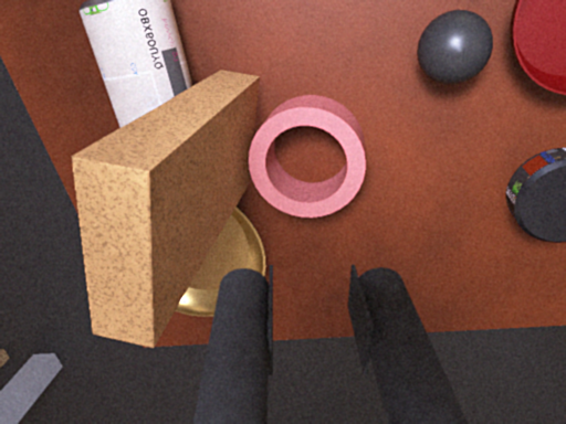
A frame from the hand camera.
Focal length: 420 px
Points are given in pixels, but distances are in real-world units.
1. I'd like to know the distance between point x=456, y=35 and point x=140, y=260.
~27.2cm
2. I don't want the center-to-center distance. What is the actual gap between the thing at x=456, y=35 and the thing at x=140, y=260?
~14.1cm
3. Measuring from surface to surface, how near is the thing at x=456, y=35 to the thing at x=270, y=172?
~7.1cm
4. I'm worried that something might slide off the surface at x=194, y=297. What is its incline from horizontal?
~37 deg
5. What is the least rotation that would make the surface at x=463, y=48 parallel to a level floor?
~8 deg
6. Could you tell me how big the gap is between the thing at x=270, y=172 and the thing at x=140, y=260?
~0.7cm
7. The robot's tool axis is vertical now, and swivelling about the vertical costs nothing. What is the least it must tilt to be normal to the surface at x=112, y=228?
~0 deg
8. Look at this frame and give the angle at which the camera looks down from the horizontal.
~61 deg
